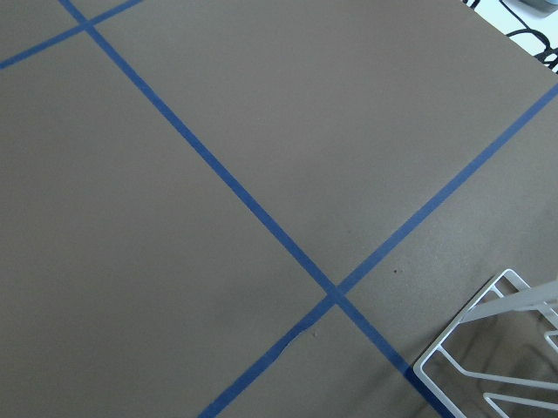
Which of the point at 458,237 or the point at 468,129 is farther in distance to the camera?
the point at 468,129

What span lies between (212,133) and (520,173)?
12.73 inches

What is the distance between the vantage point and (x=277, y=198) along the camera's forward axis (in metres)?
0.383

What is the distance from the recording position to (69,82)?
0.411 m

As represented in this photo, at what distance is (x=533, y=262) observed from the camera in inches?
15.09

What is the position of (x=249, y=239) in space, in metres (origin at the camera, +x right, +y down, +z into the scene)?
(-0.027, 0.028, 0.364)

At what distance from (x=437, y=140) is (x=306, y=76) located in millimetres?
158

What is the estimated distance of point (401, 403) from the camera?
0.321 meters

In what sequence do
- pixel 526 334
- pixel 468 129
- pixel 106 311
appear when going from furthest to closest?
pixel 468 129
pixel 526 334
pixel 106 311

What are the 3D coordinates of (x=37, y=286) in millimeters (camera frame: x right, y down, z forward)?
(-198, 65, 328)

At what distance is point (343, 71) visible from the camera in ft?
1.491

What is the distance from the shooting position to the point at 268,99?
42.8 centimetres

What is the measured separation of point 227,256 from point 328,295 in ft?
0.311

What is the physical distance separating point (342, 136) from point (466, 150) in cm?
13.5

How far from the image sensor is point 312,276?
356mm

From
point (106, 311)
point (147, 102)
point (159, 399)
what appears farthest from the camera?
point (147, 102)

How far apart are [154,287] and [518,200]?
0.363 meters

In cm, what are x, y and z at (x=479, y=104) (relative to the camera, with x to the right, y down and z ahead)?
(22.6, -11.6, 45.6)

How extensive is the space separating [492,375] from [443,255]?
0.107 meters

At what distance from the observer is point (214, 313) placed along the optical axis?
1.096 ft

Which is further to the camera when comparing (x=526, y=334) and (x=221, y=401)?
(x=526, y=334)

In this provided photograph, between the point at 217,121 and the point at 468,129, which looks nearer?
the point at 217,121

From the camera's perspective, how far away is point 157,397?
1.000ft
